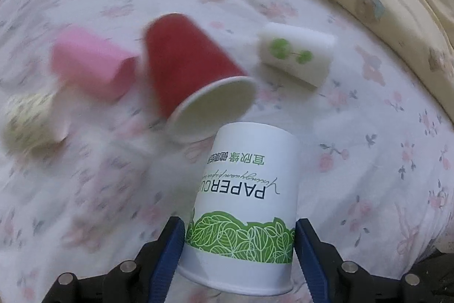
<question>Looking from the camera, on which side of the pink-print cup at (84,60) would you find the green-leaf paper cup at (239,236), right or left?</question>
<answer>right</answer>
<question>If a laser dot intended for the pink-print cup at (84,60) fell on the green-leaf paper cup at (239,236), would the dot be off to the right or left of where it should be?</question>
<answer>right</answer>
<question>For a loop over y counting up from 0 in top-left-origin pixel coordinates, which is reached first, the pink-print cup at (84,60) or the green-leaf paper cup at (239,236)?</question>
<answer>the pink-print cup</answer>
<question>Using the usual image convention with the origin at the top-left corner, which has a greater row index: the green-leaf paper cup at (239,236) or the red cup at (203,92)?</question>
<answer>the green-leaf paper cup</answer>
